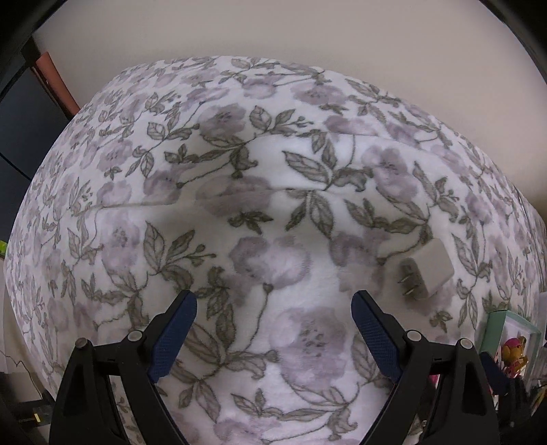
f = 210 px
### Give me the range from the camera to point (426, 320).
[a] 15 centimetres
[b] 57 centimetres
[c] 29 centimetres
a

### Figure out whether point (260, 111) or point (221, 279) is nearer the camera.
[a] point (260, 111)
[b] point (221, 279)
b

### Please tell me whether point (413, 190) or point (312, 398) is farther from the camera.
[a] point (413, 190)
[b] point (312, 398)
a

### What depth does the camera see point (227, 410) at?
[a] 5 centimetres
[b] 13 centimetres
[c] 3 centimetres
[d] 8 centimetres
b

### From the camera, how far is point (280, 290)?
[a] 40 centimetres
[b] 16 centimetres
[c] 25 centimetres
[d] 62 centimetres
b

